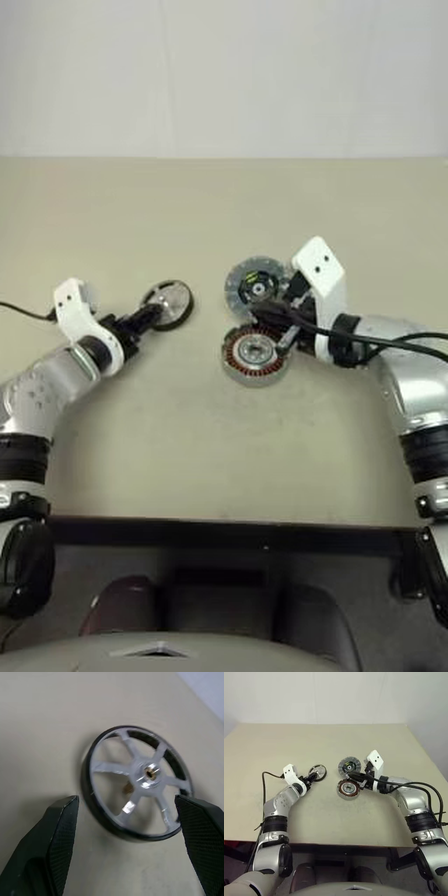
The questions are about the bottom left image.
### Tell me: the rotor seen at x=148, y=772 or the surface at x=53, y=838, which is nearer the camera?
The surface at x=53, y=838

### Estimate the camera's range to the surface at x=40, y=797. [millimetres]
105 millimetres

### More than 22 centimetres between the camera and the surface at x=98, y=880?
No

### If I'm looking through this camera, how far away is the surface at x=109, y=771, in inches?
5.2 inches

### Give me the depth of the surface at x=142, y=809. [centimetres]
14.8 centimetres

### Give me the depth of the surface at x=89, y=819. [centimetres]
11.8 centimetres

